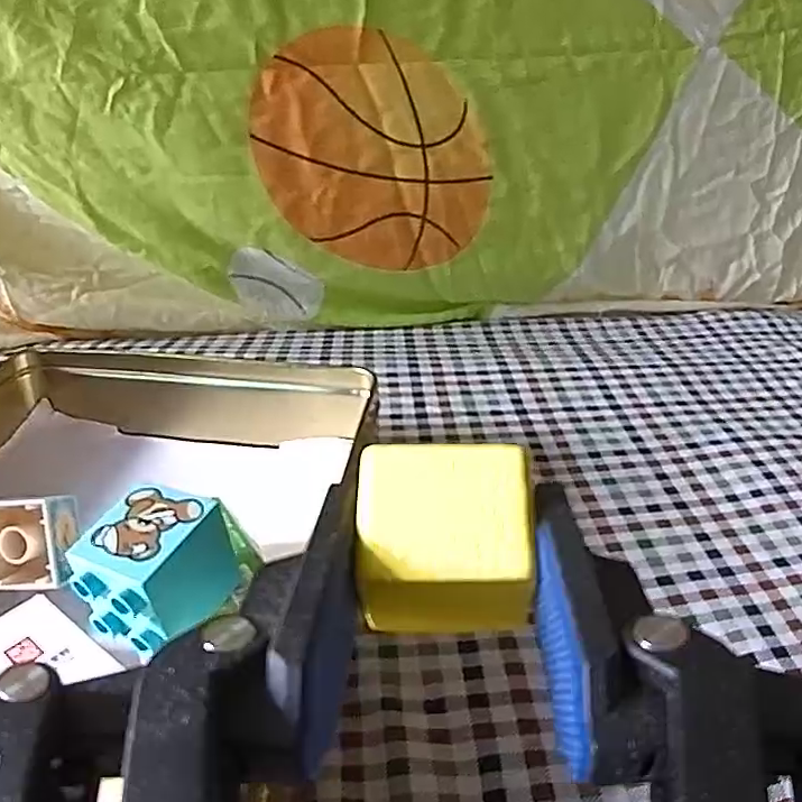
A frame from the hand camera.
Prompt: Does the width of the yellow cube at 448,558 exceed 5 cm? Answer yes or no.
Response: No.

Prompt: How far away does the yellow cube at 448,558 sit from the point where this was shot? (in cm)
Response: 10.0

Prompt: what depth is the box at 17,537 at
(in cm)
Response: 19.5

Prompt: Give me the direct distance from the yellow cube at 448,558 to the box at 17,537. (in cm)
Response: 17.8

